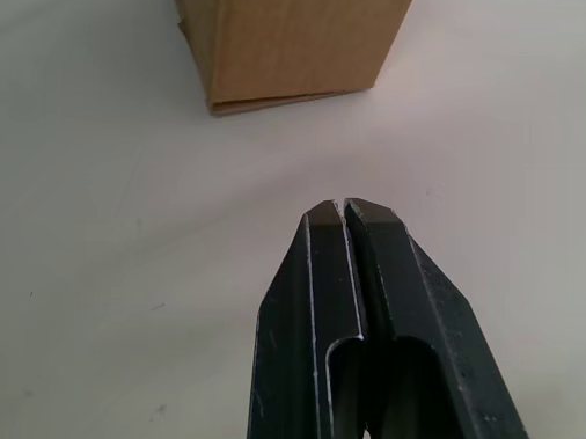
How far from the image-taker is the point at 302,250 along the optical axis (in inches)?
2.86

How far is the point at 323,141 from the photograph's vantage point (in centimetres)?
17.3

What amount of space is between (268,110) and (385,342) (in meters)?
0.131

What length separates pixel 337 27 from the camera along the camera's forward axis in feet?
0.495

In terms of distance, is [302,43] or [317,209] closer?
[317,209]

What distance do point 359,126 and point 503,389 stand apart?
0.133 m

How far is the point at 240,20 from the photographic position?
13.6 cm

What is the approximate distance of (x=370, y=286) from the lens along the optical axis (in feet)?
0.224

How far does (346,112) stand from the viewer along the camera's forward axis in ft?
0.595

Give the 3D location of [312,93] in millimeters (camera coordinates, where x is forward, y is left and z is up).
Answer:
(177, -8, 50)

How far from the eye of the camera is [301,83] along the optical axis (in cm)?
16.8

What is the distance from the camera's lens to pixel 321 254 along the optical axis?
0.233ft

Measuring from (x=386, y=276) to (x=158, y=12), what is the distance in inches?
6.94

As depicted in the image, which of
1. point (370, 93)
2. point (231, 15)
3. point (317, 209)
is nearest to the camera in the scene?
point (317, 209)

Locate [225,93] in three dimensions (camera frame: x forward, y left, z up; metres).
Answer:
(0.159, 0.024, 0.044)

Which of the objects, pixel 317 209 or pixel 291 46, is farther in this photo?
pixel 291 46

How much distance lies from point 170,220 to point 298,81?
6.9cm

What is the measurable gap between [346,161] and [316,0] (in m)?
0.058

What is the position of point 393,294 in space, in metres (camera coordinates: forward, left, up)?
(0.065, -0.014, -0.011)

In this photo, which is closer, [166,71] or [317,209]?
[317,209]

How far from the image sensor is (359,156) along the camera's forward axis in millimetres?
172

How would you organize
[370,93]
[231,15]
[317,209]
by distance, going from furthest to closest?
[370,93] > [231,15] > [317,209]
